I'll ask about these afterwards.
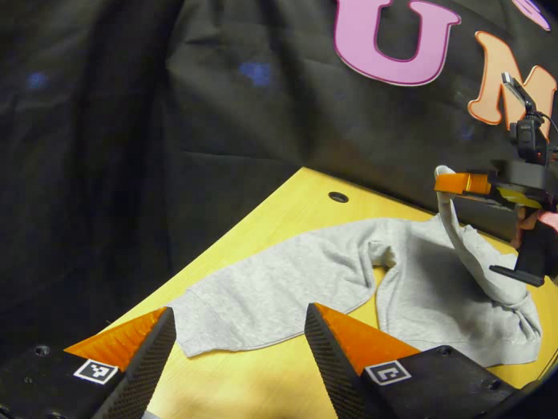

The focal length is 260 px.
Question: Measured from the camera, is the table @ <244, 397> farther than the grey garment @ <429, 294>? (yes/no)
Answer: no

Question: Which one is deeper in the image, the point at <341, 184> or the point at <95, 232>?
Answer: the point at <341, 184>

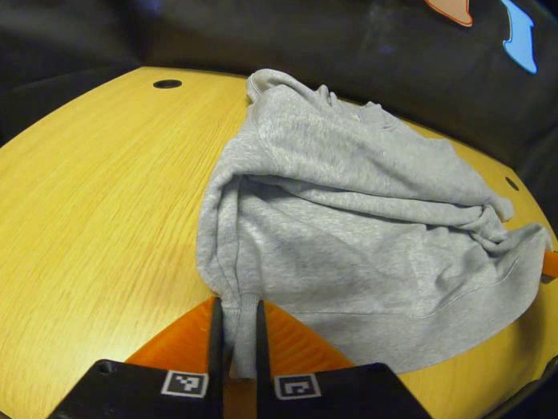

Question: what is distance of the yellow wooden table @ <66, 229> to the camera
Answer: roughly 0.147 m

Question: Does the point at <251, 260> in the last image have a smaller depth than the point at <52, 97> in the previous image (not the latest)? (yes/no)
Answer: yes

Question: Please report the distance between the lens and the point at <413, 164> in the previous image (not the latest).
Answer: roughly 0.604 m

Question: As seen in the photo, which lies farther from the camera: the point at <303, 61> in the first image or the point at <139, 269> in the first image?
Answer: the point at <139, 269> in the first image

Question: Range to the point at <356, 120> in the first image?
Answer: roughly 0.609 m

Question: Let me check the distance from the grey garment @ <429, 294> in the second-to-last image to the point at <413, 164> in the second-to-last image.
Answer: roughly 0.395 m

